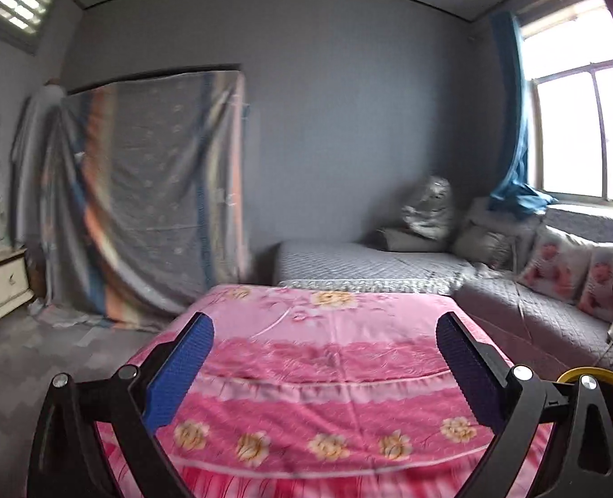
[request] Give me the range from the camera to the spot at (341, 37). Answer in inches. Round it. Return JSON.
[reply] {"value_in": 74}
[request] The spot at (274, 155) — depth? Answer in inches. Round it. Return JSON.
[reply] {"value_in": 81}
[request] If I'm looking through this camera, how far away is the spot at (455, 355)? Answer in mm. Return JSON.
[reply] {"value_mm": 89}
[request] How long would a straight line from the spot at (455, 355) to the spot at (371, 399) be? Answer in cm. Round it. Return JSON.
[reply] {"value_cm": 33}
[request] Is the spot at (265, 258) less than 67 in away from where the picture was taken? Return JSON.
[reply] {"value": false}
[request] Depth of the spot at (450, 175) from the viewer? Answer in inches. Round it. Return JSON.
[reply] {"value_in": 89}
